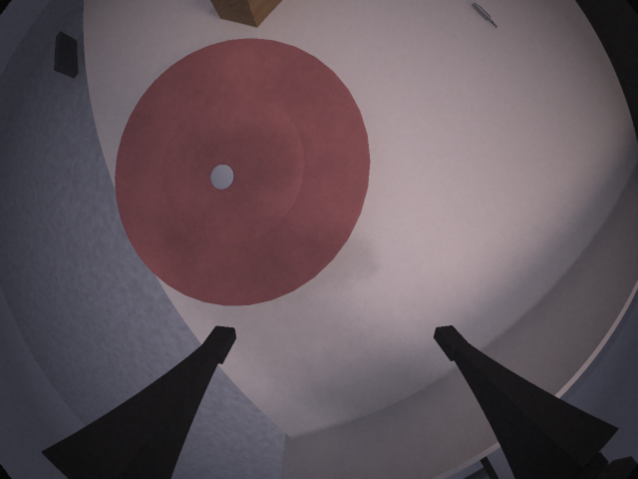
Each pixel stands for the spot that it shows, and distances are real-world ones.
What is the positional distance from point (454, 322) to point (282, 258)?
182mm

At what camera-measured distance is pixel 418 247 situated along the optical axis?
0.197 m

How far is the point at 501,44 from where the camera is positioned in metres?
0.158

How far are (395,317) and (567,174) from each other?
0.296m

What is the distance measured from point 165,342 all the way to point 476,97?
174.5 cm

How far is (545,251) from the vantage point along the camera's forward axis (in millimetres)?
201

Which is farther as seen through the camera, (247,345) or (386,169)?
(247,345)

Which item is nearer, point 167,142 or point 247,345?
point 167,142

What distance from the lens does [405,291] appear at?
0.667 feet

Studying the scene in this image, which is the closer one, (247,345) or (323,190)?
(323,190)

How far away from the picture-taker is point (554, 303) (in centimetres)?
19.3

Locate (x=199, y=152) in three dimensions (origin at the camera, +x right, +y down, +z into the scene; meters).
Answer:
(-0.099, -0.072, 0.175)

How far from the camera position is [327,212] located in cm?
17.7

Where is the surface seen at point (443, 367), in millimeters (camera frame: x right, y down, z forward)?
(139, 144, 221)

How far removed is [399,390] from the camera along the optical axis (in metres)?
0.225

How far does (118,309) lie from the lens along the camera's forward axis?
119.8 cm

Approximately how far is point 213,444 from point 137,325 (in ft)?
4.144

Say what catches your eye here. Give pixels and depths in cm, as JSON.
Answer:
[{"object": "plate", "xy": [271, 157], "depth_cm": 17.8}, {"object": "coin", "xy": [222, 177], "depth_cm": 17.8}]
